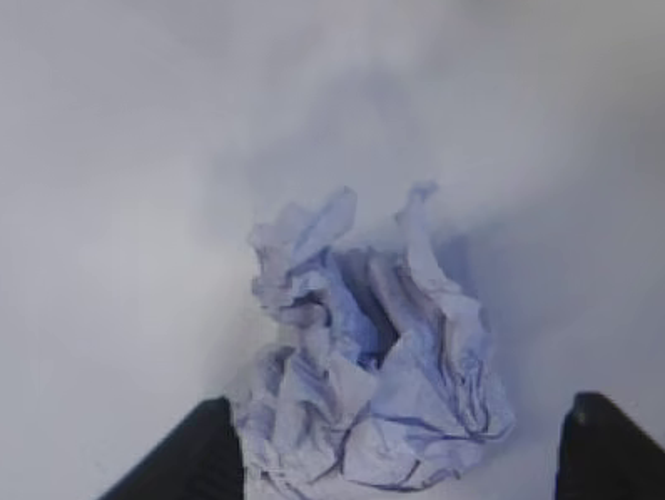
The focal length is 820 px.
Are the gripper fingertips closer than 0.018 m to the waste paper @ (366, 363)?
no
